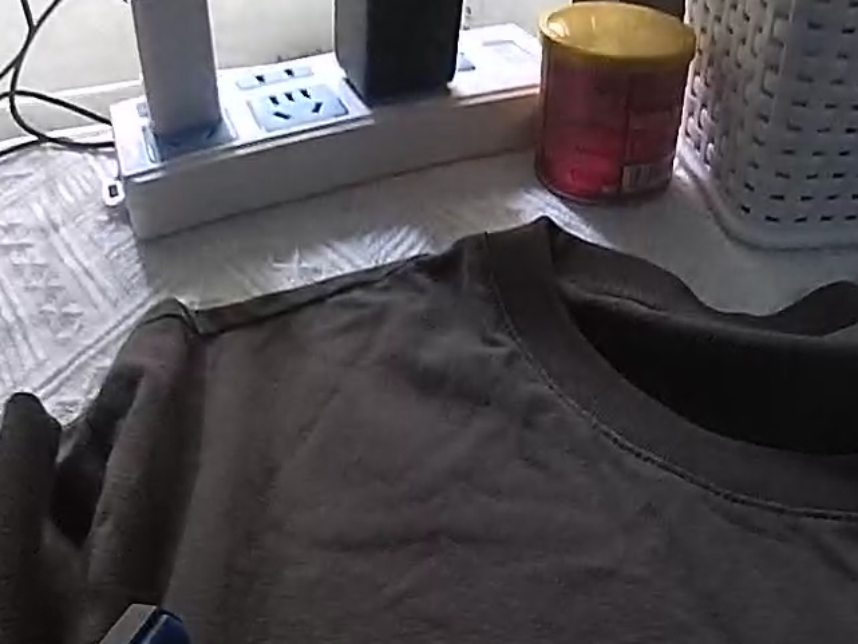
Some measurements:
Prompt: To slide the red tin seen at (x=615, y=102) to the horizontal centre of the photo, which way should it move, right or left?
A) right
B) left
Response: B)

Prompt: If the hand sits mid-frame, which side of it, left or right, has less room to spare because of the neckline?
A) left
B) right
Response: B)

